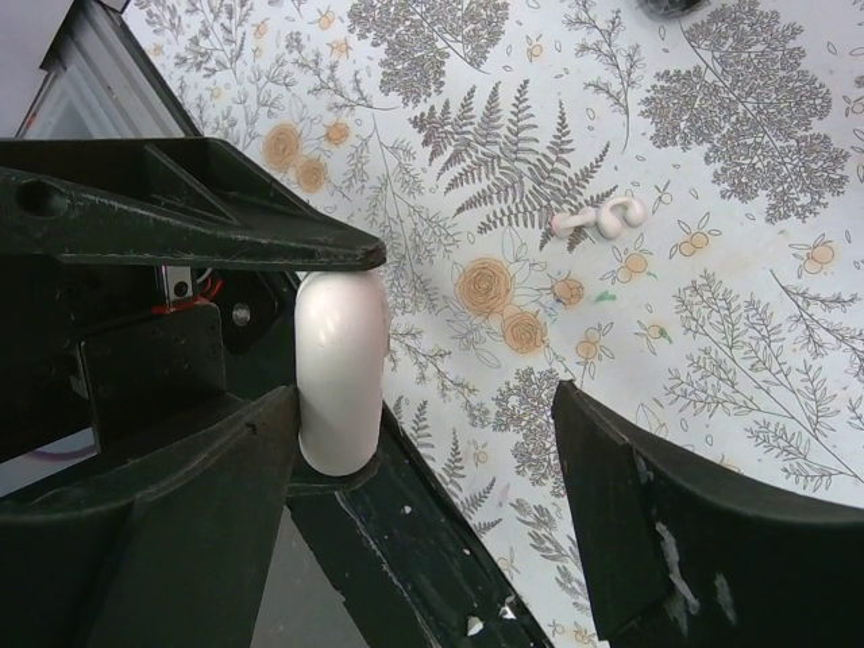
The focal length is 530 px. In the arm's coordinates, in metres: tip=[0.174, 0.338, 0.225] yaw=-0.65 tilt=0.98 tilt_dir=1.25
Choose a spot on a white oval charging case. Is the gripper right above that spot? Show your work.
White oval charging case: pixel (340, 311)
Where the gripper would land: (572, 370)
Offset right in the image: about -0.016 m
Offset up in the image: about 0.023 m
Image right, in the arm's axes = (cos(yaw), sin(yaw)) = (cos(-0.65), sin(-0.65)) = (0.796, -0.605)
Image up, in the arm's axes = (-sin(yaw), cos(yaw)) = (0.605, 0.796)
Move = offset right * image right + offset up * image up = -0.016 * (0.796, -0.605) + 0.023 * (0.605, 0.796) = (0.001, 0.028) m
Goal = tip + move = (0.174, 0.338) + (0.001, 0.028) = (0.175, 0.366) m
Distance to move = sqrt(0.001^2 + 0.028^2) = 0.028 m
Lined up (within 0.02 m)? 0.028 >= 0.02, so no
